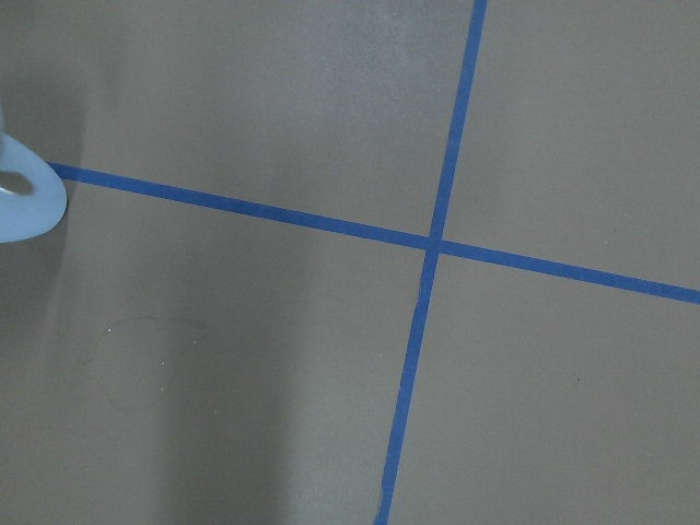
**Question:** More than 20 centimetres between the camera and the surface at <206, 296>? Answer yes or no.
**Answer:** Yes

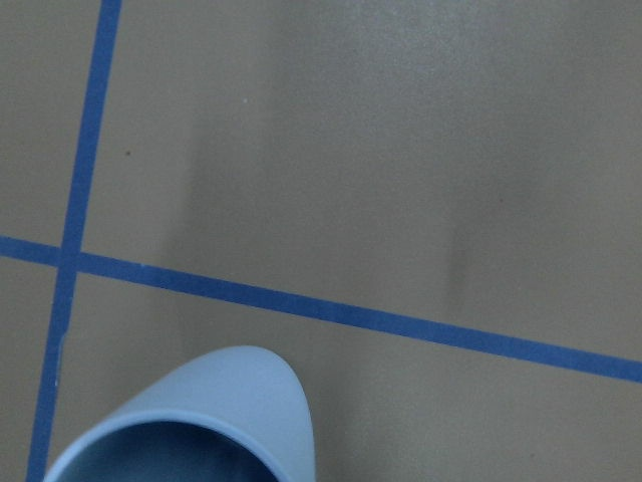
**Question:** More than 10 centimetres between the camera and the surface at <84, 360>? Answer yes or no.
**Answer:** Yes

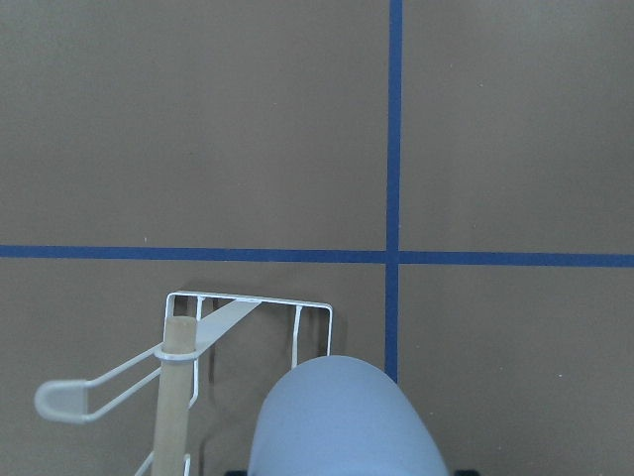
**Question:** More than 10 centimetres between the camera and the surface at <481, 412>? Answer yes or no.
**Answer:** Yes

